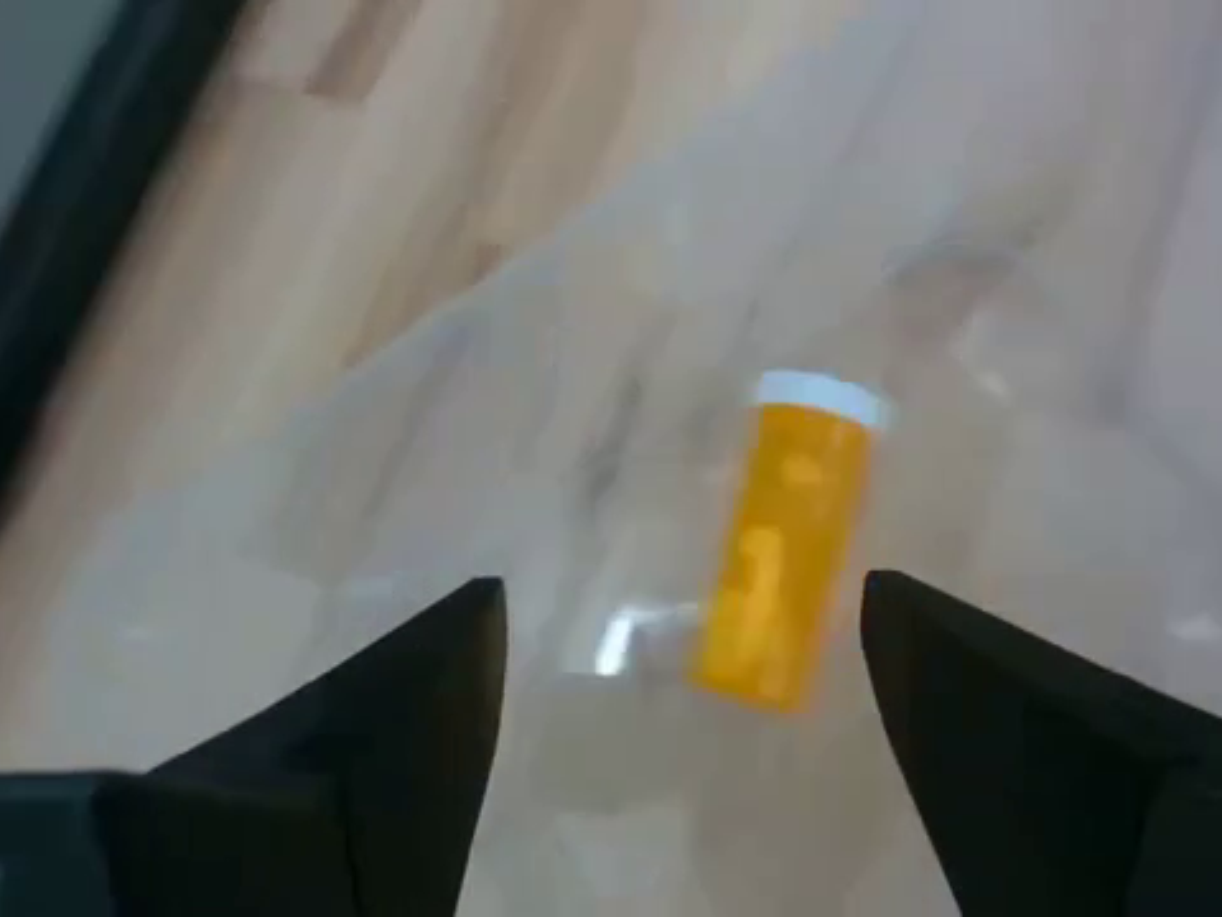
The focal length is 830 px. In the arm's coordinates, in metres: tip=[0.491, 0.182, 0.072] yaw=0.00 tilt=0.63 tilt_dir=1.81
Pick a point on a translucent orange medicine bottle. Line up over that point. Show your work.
Translucent orange medicine bottle: at (818, 416)
Going straight down, the gripper lands at: (702, 634)
Offset right in the image ≈ 0.023 m
Offset up in the image ≈ 0.039 m
Image right, in the arm's axes = (cos(yaw), sin(yaw)) = (cos(0.00), sin(0.00)) = (1.000, 0.000)
Image up, in the arm's axes = (-sin(yaw), cos(yaw)) = (0.000, 1.000)
Move = offset right · image right + offset up · image up = 0.023 · (1.000, 0.000) + 0.039 · (0.000, 1.000) = (0.023, 0.039) m
Goal = tip + move = (0.491, 0.182) + (0.023, 0.039) = (0.514, 0.221) m
Distance to move = √(0.023² + 0.039²) = 0.045 m
Lined up to begin with (within 0.02 m)? 0.045 ≥ 0.02, so no
